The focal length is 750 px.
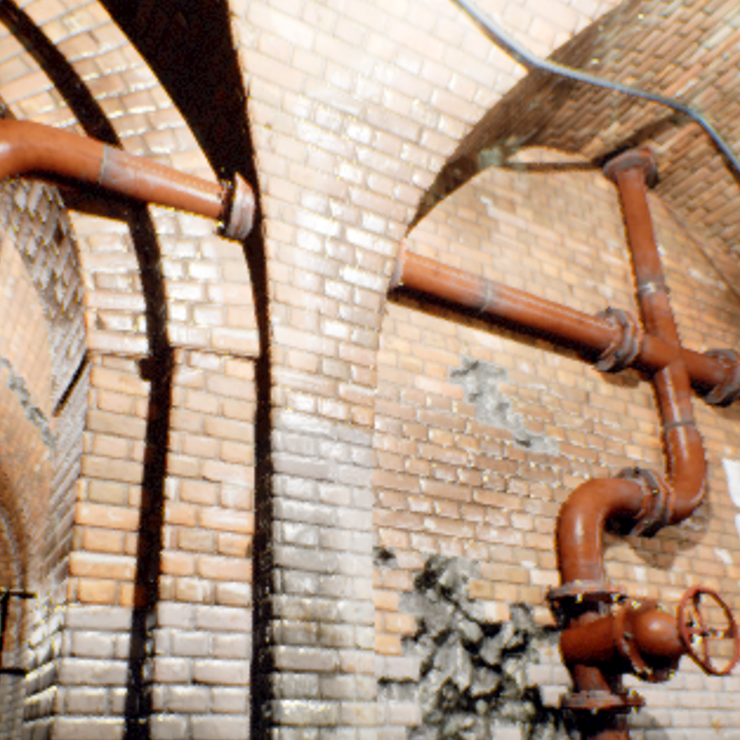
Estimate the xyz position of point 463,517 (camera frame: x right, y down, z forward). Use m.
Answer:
(0.43, 0.72, 3.57)

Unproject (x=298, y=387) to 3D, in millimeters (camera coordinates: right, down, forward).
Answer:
(-303, 87, 3093)

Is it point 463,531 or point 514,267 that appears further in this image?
point 514,267

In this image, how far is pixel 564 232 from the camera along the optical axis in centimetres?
503

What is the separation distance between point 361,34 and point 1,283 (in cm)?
344

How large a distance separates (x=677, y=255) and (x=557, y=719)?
11.8ft

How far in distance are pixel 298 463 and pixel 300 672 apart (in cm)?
80

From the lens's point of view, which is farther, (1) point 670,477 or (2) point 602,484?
(1) point 670,477

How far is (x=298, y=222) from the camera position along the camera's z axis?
11.0 ft

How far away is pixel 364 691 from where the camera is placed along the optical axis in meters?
2.70

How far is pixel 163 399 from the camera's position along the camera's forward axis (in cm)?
299

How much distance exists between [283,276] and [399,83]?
1.09 m

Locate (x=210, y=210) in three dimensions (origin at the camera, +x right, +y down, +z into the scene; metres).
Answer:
(-0.69, -0.66, 3.30)

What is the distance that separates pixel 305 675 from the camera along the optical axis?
2600 millimetres

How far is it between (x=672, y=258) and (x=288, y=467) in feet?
12.6

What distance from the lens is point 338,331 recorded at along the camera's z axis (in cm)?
331

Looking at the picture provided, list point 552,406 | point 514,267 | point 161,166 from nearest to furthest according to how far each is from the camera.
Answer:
1. point 161,166
2. point 552,406
3. point 514,267

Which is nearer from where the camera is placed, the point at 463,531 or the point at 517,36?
the point at 463,531

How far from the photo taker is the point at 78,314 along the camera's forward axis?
3.11 m

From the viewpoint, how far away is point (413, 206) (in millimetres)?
3695

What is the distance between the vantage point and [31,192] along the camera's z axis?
338 cm

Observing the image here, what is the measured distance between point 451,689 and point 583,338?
7.12 ft

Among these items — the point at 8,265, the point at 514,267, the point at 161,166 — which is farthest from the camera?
the point at 8,265
